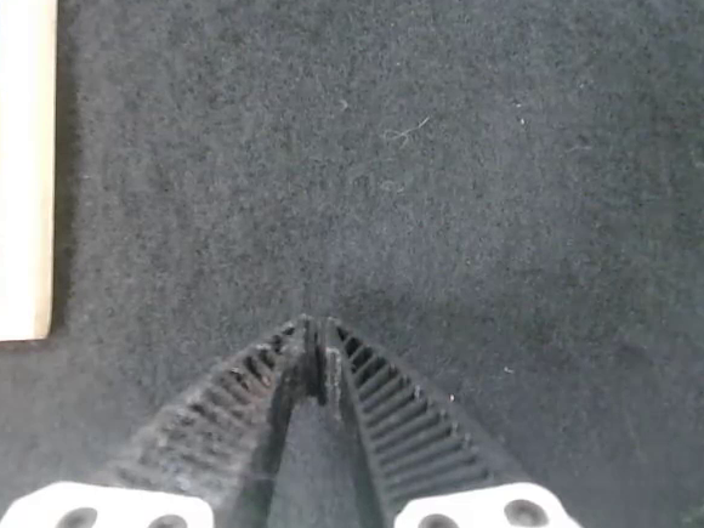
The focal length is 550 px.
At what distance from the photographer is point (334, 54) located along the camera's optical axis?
5.63 inches

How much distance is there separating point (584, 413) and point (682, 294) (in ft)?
0.131

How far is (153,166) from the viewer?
140 millimetres

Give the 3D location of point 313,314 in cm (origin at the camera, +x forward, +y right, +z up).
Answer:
(13.9, -1.0, -1.3)

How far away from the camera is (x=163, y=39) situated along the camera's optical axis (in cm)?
14.2

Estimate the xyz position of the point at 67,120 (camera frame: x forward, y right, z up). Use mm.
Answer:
(140, -72, 36)

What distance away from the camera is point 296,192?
5.52 inches

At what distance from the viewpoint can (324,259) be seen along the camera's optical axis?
0.459 ft

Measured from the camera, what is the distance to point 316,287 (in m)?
0.139

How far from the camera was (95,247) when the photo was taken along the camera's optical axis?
0.453 feet

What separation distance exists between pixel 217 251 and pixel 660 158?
11.7cm

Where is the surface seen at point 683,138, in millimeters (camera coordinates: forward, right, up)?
(145, 87, 33)

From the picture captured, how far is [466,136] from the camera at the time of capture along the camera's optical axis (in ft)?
0.469

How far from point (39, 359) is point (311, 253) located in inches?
2.80

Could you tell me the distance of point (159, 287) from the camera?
0.138 m

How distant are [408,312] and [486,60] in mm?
70

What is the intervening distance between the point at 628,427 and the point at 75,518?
0.409 feet

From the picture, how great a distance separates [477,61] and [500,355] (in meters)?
0.077
